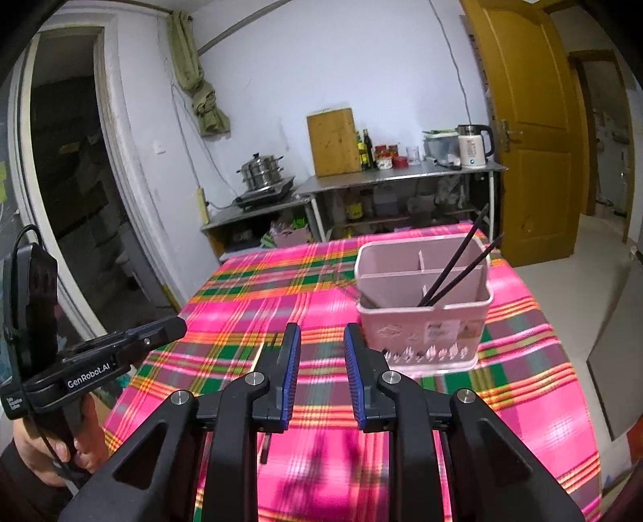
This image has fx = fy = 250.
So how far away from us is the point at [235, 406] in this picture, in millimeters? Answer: roughly 64 mm
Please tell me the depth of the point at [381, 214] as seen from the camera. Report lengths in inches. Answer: roughly 62.5 in
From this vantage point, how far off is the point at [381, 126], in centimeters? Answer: roughly 140.2 cm
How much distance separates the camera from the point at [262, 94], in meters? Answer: roughly 1.400 m
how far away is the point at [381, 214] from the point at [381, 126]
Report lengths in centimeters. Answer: roughly 60.7 cm
